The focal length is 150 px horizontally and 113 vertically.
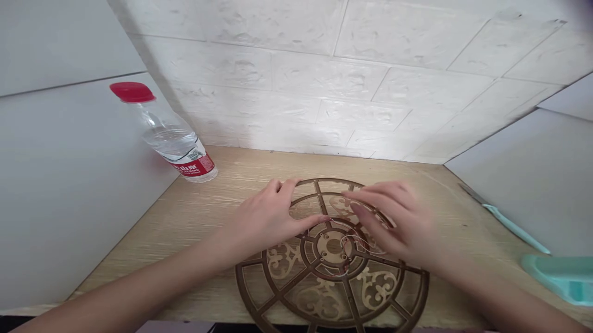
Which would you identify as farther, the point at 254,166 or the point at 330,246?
the point at 254,166

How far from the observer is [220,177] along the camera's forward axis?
1.097ft

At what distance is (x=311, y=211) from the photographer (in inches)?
8.94

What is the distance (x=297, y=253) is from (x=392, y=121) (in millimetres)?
398

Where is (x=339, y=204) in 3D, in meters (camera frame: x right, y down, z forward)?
(0.064, 0.081, 0.235)

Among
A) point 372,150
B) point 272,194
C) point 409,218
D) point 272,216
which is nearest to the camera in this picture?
point 409,218

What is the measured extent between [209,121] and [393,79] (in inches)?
16.07

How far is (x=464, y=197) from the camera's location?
13.83 inches

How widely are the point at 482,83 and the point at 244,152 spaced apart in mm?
543

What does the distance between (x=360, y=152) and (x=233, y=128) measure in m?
0.37

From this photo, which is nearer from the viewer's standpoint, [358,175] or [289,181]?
[289,181]

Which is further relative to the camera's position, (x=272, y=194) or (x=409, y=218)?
(x=272, y=194)

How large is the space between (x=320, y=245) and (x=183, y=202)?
10.53 inches

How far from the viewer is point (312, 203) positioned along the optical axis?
0.759 feet

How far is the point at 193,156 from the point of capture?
0.25 metres

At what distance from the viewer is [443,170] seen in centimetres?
44.0

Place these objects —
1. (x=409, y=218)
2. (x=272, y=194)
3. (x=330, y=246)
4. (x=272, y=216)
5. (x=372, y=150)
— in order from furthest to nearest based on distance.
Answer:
(x=372, y=150)
(x=330, y=246)
(x=272, y=194)
(x=272, y=216)
(x=409, y=218)

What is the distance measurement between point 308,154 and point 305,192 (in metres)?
0.17

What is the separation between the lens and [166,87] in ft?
0.94

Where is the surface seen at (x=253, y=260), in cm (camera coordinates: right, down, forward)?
(-6.1, 16.3, 19.2)

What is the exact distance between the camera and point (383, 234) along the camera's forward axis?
15.2 centimetres

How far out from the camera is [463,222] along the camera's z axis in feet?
0.97

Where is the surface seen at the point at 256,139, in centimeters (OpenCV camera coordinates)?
(-12.3, -10.0, 41.0)
